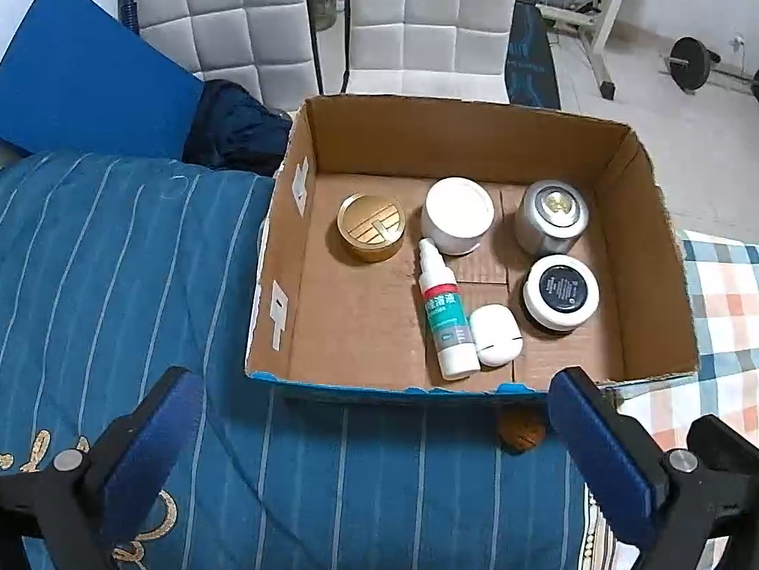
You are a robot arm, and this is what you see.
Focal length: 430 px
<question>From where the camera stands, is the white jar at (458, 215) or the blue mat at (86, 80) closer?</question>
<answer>The white jar</answer>
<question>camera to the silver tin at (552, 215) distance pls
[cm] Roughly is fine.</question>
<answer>36 centimetres</answer>
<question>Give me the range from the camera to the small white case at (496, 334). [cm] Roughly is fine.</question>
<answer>35 centimetres</answer>
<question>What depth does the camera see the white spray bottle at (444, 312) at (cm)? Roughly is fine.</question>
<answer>35 centimetres</answer>
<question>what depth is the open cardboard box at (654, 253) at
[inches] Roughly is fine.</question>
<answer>13 inches</answer>
